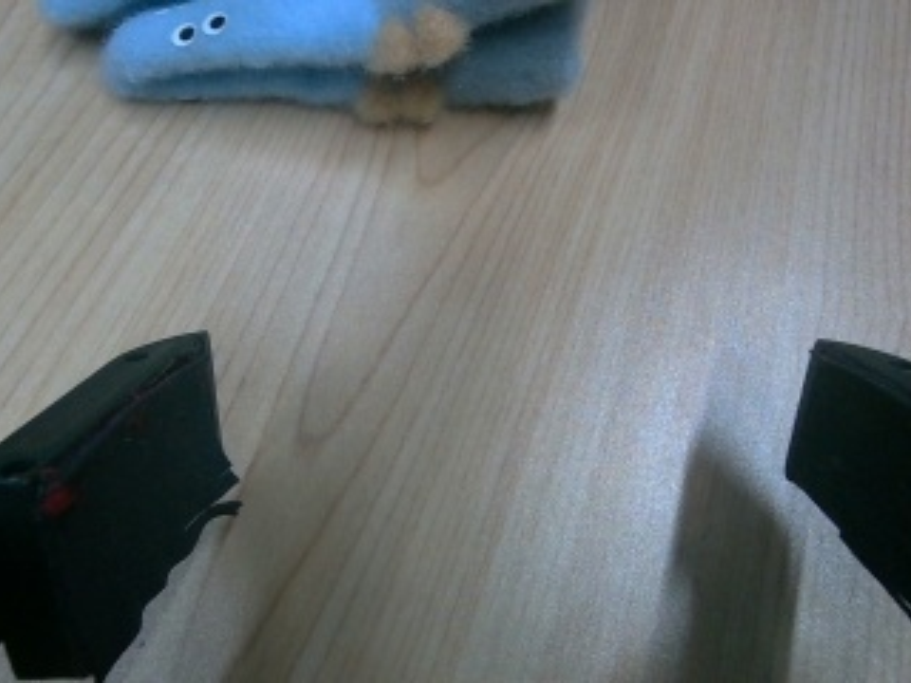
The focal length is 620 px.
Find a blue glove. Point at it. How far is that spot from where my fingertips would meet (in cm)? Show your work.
Where the fingertips would meet: at (499, 383), depth ~ 11.4 cm
Blue glove: at (328, 49), depth ~ 12.2 cm
Ahead = object depth - fingertip depth = 12.2 - 11.4 = 0.8 cm
Right of the fingertips ~ -3.3 cm
Down from the fingertips ~ -6.5 cm
Total distance = sqrt(ahead**2 + right**2 + down**2) = sqrt(0.8**2 + (-3.3)**2 + (-6.5)**2) = 7.3 cm
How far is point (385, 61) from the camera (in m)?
0.121
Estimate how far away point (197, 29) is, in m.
0.126
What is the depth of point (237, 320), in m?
0.115
